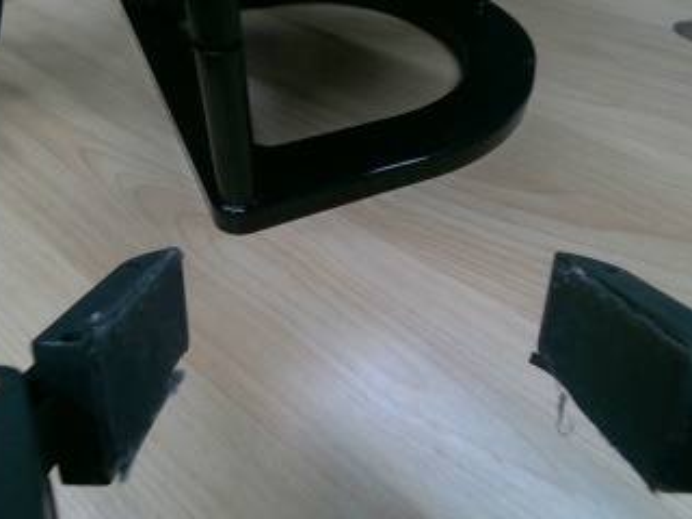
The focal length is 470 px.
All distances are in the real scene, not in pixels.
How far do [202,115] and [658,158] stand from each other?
0.235m

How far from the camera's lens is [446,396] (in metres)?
0.156

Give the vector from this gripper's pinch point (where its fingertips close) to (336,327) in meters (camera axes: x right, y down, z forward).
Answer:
(-0.007, 0.018, 0.058)

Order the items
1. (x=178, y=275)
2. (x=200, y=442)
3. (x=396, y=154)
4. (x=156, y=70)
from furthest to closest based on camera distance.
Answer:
(x=156, y=70) > (x=396, y=154) > (x=200, y=442) > (x=178, y=275)

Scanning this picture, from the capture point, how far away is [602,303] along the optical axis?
8.1cm

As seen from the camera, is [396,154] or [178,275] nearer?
[178,275]

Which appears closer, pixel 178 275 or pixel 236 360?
pixel 178 275

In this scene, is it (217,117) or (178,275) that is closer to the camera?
(178,275)

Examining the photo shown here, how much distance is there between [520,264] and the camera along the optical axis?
0.195m

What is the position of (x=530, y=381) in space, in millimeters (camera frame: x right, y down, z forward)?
(62, 41, 161)

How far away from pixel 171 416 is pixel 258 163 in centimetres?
11.5

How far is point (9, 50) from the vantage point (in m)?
0.297

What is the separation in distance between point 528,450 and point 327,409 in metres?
0.063

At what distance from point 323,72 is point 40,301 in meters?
0.207

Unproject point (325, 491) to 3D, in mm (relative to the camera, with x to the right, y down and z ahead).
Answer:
(-6, 67, 134)

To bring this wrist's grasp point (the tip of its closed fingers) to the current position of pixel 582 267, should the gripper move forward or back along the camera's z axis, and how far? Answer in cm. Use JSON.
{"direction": "back", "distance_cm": 2.4}

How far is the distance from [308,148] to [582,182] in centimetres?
13.4

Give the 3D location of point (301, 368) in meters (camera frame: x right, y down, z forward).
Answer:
(-0.015, 0.037, 0.159)

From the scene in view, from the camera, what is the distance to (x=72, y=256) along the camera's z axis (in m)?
0.186

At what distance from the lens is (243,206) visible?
193 mm

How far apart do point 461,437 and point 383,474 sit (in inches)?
1.07

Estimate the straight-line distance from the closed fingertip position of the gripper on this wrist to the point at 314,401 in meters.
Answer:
0.057

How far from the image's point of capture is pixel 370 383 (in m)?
0.157

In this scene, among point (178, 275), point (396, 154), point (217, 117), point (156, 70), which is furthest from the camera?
point (156, 70)

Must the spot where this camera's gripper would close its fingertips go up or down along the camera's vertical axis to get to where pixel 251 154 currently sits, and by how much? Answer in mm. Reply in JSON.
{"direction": "up", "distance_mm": 47}

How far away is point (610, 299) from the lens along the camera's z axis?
79 millimetres

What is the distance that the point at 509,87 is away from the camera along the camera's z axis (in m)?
0.266
